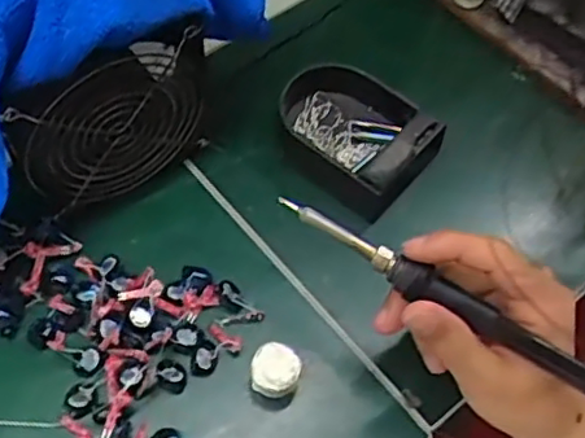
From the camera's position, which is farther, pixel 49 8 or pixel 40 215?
pixel 40 215

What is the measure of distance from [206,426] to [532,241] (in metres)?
0.31

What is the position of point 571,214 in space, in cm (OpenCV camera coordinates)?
(21.6, -0.4, 58.9)

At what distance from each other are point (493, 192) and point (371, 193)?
0.527ft

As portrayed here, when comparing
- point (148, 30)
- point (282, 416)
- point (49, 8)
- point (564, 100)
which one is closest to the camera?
point (49, 8)

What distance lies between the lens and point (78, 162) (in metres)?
0.44

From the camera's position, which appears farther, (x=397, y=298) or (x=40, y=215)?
(x=40, y=215)

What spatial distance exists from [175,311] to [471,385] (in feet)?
0.56

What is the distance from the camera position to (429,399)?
42.8cm

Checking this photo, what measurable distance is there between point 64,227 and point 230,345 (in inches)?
4.98

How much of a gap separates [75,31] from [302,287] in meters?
0.20

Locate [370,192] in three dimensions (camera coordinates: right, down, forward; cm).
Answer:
(4.8, -1.6, 46.8)

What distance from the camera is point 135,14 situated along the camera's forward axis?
36.8 cm

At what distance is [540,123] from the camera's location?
557mm

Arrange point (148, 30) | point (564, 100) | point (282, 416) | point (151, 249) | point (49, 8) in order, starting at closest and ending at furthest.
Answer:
1. point (49, 8)
2. point (148, 30)
3. point (282, 416)
4. point (151, 249)
5. point (564, 100)

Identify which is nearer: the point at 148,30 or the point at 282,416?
the point at 148,30

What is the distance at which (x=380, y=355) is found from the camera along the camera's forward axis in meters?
0.44

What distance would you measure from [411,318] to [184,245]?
173 millimetres

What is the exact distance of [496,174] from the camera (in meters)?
0.58

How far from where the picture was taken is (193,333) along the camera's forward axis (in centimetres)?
43.3

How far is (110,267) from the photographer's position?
1.491ft

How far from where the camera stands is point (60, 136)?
0.41 meters

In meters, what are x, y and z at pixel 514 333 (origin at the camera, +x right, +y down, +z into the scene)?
(0.107, 0.055, 0.367)
